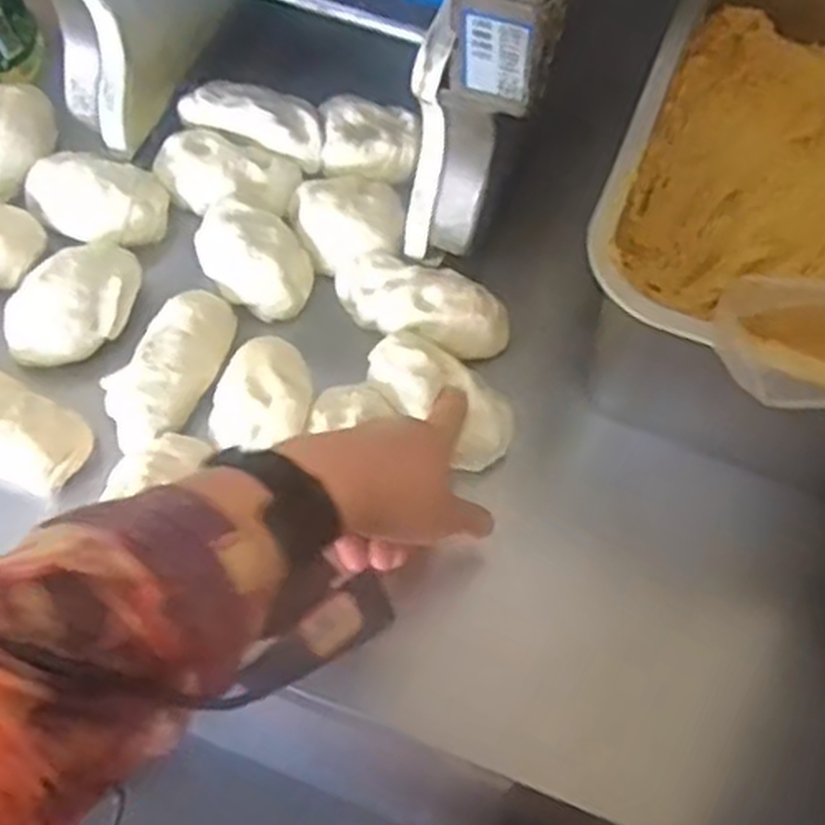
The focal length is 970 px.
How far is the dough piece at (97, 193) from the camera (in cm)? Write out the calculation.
Endpoints: (24, 191), (170, 206)
Actual span ~ 9.6 cm
Span in the image = sqrt((170 - 24)**2 + (206 - 191)**2) = 147 px
Depth = focal length * actual span / span in the image = 970 * 9.6 / 147 = 63.3 cm
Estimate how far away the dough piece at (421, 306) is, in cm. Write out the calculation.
Endpoints: (335, 275), (510, 332)
Actual span ~ 11.7 cm
Span in the image = sqrt((510 - 335)**2 + (332 - 275)**2) = 184 px
Depth = focal length * actual span / span in the image = 970 * 11.7 / 184 = 61.7 cm
